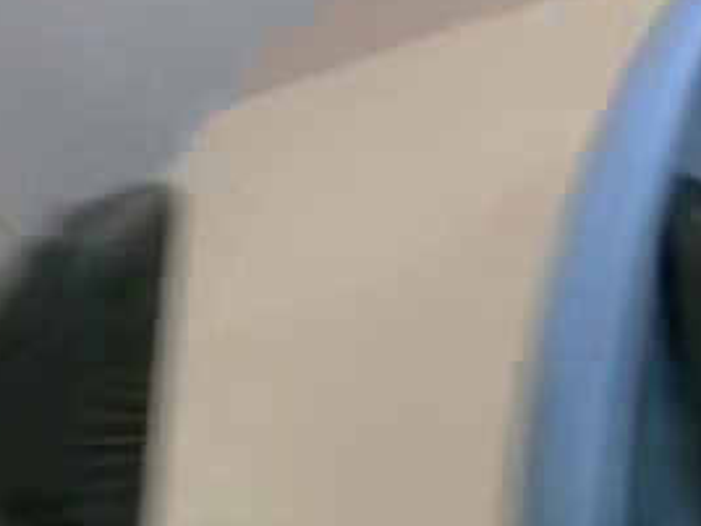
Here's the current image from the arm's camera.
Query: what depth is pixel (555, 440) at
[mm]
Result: roughly 84 millimetres
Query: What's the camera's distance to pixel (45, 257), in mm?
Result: roughly 83 millimetres
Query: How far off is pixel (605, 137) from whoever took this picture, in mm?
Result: roughly 95 millimetres
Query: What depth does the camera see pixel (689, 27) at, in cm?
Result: roughly 9.6 centimetres
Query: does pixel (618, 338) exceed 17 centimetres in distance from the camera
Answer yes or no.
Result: no
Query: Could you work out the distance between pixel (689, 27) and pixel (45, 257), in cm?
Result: roughly 6.2 centimetres
